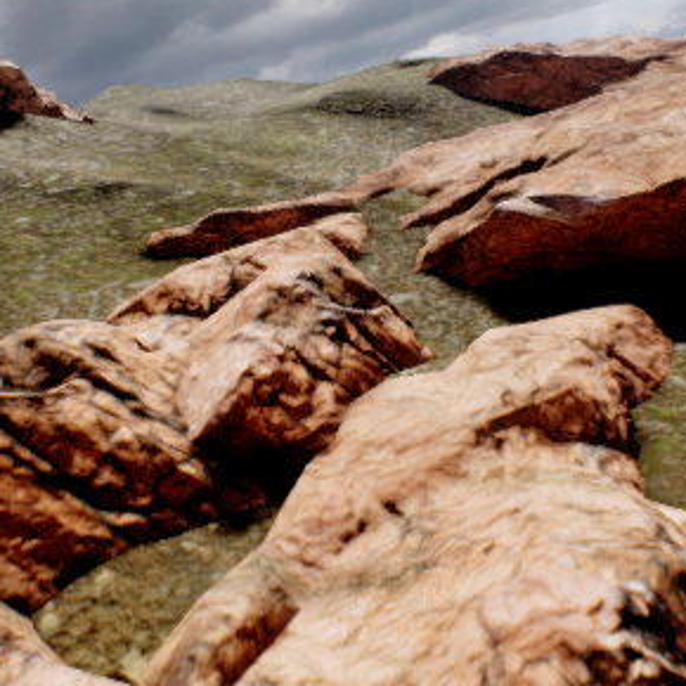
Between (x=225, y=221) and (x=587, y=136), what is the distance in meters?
29.4

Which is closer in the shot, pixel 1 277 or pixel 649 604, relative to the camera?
pixel 649 604

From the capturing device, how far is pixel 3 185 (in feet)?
227

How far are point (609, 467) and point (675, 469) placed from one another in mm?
3225

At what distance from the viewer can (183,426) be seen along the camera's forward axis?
3777 centimetres

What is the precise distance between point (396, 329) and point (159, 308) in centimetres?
1548

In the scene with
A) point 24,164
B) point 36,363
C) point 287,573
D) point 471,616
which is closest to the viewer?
point 471,616

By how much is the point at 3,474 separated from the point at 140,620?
8260 mm

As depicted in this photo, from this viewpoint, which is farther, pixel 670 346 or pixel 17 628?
pixel 670 346

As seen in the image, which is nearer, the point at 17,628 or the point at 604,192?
the point at 17,628

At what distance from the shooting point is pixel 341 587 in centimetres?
3018

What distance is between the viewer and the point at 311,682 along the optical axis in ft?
84.2

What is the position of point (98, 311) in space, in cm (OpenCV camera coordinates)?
(-1650, -245, 5090)

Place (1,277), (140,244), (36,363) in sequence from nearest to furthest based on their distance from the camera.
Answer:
(36,363)
(1,277)
(140,244)

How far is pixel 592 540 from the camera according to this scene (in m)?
24.3

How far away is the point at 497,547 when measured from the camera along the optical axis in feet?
85.4

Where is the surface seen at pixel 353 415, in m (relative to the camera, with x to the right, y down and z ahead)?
(0.44, 3.09, 37.57)

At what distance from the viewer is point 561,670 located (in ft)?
69.2

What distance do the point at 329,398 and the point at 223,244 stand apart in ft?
83.5

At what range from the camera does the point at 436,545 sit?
29.1 metres

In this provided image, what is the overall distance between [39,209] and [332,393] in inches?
1610

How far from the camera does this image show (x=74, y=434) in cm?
3400

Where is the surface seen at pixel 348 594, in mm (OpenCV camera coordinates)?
(141, 8603, 29388)
